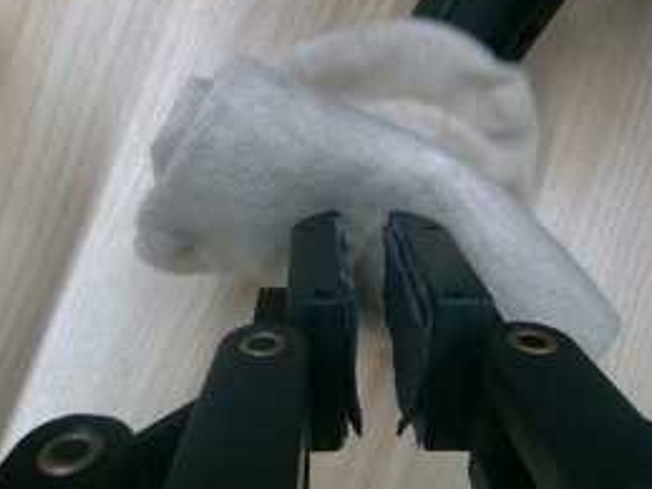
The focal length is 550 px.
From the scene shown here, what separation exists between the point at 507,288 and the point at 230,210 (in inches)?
1.78

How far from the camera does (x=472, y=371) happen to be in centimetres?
7.4

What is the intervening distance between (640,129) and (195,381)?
0.447 feet

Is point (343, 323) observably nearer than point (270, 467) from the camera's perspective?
No

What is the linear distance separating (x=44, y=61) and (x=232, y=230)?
10.4cm

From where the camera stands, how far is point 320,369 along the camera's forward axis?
0.247ft

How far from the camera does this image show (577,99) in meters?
0.150

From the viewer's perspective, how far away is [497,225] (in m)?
0.084

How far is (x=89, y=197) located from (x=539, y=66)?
12.8 centimetres

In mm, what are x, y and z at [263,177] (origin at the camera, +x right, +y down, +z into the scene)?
(-10, -10, 85)

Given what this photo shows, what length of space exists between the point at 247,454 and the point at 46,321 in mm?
108

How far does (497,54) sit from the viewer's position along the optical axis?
0.362 ft

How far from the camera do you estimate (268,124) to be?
82 millimetres

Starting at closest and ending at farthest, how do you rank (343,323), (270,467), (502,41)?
(270,467) < (343,323) < (502,41)

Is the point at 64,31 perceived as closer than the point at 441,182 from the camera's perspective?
No

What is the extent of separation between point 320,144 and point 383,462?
0.285ft

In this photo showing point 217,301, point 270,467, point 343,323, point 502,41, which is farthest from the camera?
point 217,301

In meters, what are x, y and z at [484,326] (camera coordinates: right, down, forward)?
(0.021, 0.011, 0.073)

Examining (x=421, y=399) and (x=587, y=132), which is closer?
(x=421, y=399)

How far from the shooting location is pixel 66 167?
149 millimetres

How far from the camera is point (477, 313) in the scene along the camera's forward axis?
7.2 cm

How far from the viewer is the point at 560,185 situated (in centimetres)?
14.6

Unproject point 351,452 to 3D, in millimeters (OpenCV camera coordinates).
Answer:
(6, 52, 134)
